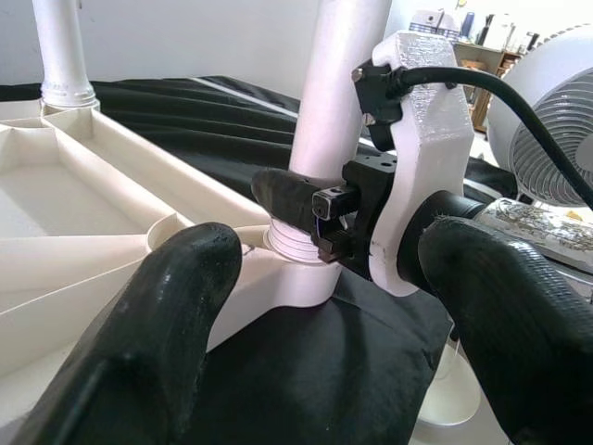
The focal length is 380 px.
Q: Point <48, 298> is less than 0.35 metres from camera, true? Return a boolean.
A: true
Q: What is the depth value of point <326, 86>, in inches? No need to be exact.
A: 7 inches
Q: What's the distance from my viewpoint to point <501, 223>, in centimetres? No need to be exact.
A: 15 centimetres
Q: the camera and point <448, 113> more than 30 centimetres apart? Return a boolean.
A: false
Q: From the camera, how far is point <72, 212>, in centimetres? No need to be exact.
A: 28 centimetres
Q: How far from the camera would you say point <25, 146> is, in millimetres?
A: 308 millimetres
